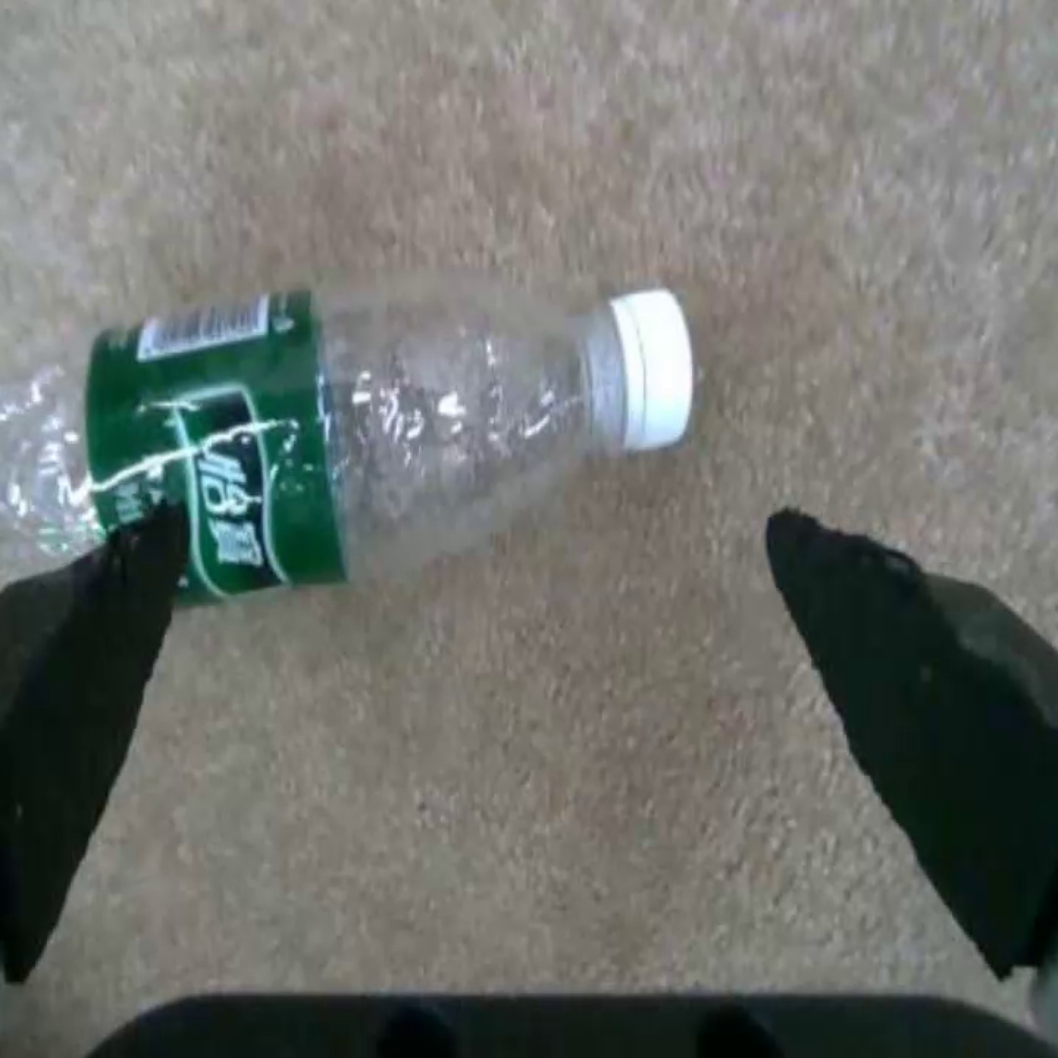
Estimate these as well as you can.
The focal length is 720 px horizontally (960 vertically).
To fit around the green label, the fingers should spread 53 mm.
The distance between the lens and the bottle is 167 mm.
